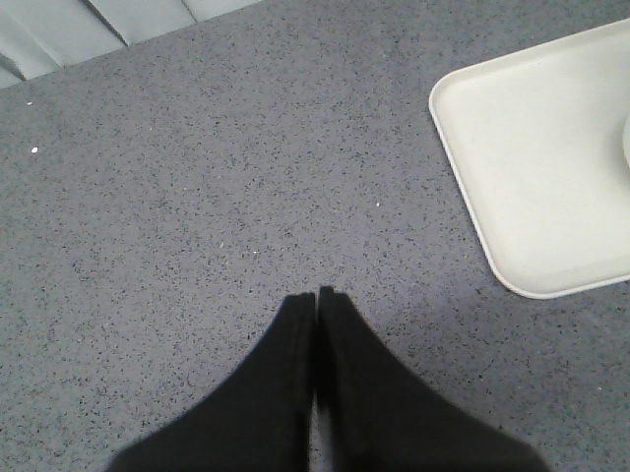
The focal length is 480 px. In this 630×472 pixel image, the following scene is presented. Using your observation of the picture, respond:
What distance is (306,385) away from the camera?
8.5 centimetres

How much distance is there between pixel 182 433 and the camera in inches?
2.52

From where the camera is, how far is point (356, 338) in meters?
0.096

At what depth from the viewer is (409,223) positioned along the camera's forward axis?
400 millimetres

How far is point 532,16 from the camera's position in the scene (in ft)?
1.524

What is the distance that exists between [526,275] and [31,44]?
577 millimetres

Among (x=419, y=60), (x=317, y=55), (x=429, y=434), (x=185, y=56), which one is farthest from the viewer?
(x=185, y=56)

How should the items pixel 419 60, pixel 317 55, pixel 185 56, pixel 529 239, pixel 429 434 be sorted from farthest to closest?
pixel 185 56 > pixel 317 55 > pixel 419 60 > pixel 529 239 > pixel 429 434

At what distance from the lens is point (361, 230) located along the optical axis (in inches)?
16.06

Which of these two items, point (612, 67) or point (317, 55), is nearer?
point (612, 67)

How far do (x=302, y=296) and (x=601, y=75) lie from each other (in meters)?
0.411

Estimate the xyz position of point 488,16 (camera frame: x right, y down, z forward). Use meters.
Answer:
(0.169, -0.194, 0.477)

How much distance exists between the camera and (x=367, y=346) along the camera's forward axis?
0.302 feet

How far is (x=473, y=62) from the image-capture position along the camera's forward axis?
45.7cm

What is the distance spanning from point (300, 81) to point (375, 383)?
0.452 meters

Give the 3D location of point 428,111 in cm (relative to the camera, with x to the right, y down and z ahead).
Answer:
(10.4, -9.4, 44.5)

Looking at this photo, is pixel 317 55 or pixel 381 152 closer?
pixel 381 152

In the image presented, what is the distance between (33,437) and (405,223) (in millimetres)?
350

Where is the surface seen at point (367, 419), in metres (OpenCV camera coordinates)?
(0.007, 0.029, 0.068)

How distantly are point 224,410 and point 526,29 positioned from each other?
0.487 metres

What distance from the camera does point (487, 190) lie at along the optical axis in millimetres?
395

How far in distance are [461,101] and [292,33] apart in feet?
0.675

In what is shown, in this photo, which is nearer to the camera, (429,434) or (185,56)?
(429,434)
